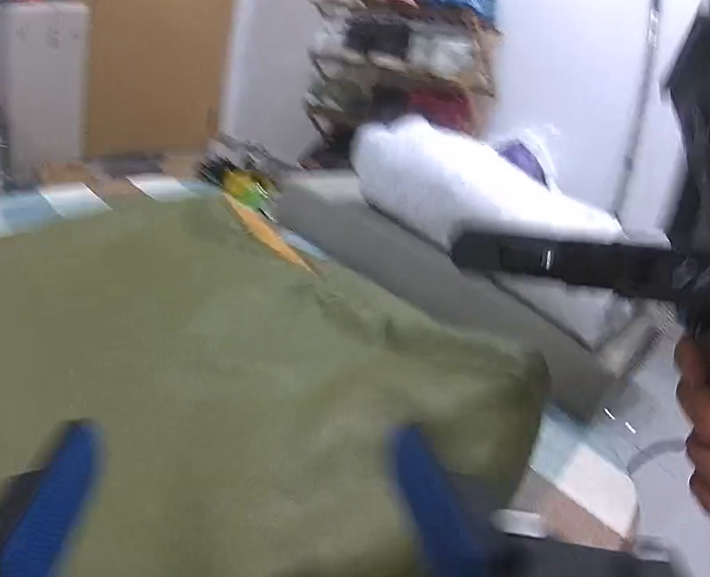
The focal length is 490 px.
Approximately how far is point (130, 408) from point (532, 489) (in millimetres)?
226

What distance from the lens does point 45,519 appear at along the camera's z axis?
67 millimetres

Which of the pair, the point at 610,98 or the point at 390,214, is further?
the point at 610,98

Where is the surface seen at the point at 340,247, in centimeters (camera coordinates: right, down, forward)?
(-1.4, -4.1, 49.3)

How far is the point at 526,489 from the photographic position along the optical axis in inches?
10.23

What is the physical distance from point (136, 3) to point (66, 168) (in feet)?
3.148

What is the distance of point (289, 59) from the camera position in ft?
6.867

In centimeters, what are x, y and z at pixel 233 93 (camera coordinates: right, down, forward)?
(-59.3, -102.0, 234.0)

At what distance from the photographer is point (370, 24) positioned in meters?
1.395

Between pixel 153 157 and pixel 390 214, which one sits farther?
pixel 153 157

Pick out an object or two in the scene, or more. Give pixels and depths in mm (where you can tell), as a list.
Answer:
- cluttered shelf [402, 49]: 1381 mm
- olive green garment [211, 335]

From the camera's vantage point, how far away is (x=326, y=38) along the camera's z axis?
151.9 cm

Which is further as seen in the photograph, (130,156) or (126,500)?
(130,156)

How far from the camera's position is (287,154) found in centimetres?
219.0

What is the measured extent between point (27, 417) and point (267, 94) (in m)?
2.294

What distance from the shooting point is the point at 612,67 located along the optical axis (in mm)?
1250

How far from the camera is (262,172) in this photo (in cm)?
191.0

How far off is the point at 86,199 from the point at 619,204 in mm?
1430
